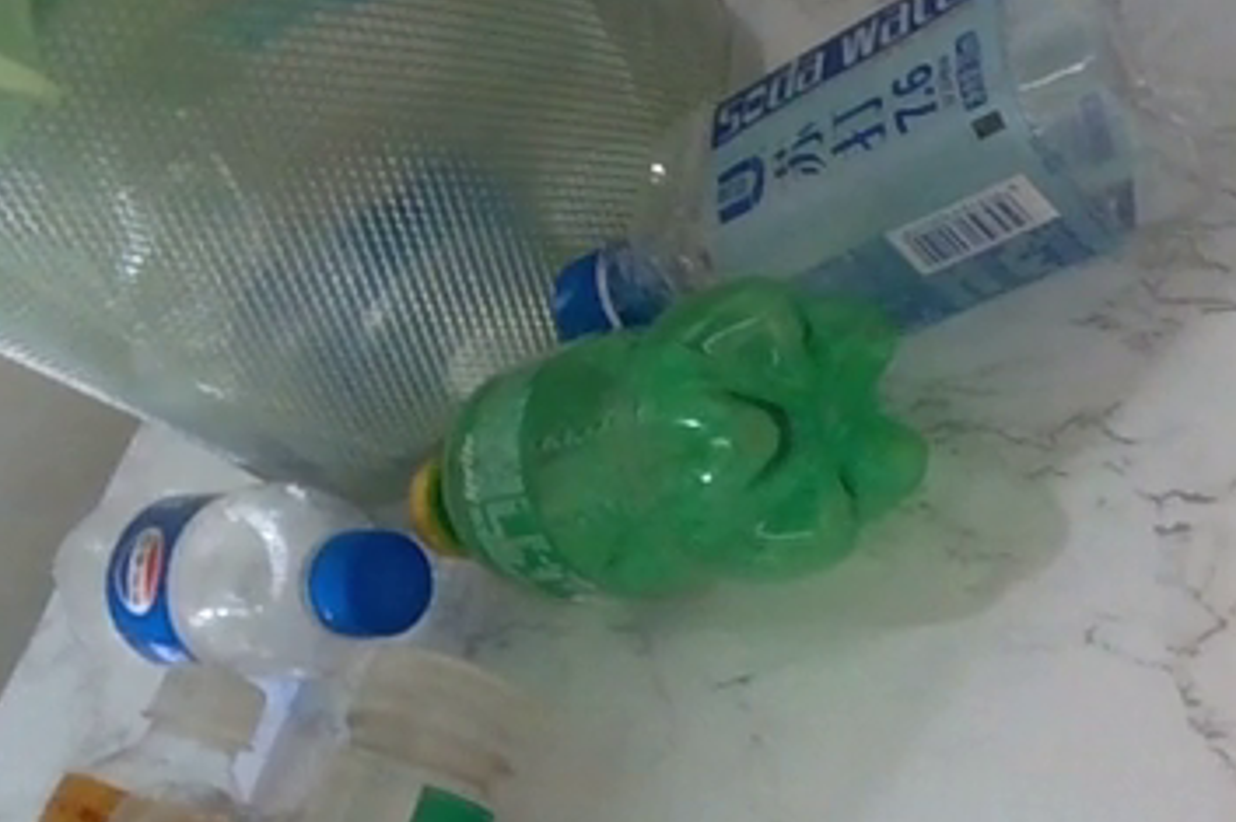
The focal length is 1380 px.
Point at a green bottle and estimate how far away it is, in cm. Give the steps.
Location: (688, 431)
Endpoints: (643, 331), (713, 580)
Apparent span = sqrt((713 - 643)^2 + (580 - 331)^2) = 259 px
Actual span ≈ 5.3 cm
Depth = focal length * actual span / apparent span = 1380 * 5.3 / 259 = 28.2 cm
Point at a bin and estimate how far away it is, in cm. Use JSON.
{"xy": [183, 68], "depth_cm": 29.1}
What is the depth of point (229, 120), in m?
0.30
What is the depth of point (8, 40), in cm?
26.7
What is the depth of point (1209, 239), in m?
0.28
